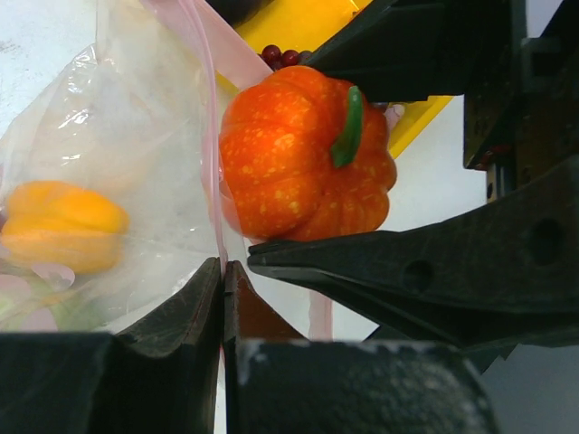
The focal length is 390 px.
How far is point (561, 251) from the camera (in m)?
0.06
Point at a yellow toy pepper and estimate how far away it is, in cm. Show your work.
Position in the image: (66, 226)
Edge pixels: (7, 216), (119, 238)
Span in the image = sqrt((119 - 7)**2 + (238 - 216)**2) = 114 px
True span ~ 9.0 cm
Depth = focal length * true span / span in the image = 390 * 9.0 / 114 = 30.8 cm
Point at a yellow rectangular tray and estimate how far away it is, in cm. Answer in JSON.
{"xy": [295, 24], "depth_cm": 45.3}
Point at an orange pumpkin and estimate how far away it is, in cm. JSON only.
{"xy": [308, 165], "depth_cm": 13.7}
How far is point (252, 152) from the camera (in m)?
0.14
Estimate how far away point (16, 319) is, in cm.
32.0
